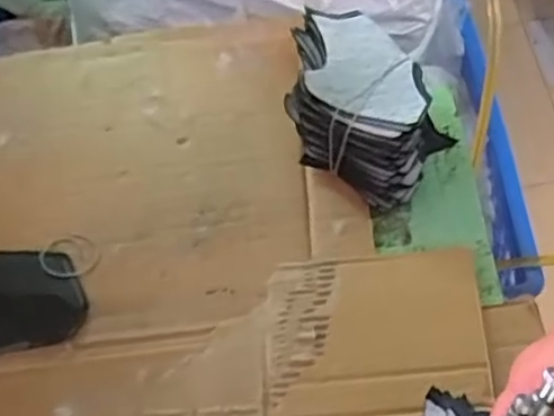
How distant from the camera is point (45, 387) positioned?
63.2 cm

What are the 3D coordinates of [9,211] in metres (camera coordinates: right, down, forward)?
(-0.243, 0.006, 0.751)

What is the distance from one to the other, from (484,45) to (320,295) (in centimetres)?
64.6

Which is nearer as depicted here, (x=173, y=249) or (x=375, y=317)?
(x=375, y=317)

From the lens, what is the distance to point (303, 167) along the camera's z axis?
71.8 centimetres

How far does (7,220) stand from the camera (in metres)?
0.744

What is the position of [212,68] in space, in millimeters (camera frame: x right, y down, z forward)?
(-62, -141, 809)

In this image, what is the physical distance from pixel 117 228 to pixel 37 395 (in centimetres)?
16.7

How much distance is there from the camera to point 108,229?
28.48 inches

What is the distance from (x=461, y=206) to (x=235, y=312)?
225mm

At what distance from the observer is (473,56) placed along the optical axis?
1122 mm

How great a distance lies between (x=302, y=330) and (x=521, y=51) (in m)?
1.368

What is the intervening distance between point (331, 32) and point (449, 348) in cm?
29.7

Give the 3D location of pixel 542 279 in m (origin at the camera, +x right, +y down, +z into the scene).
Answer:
(0.310, 0.082, 0.839)

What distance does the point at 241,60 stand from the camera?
0.827 meters

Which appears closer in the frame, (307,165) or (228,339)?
(228,339)

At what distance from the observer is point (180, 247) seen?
0.700m

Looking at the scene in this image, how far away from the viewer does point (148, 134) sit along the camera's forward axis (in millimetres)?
776

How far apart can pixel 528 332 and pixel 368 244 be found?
0.160 meters

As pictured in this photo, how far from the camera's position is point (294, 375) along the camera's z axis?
0.596 metres
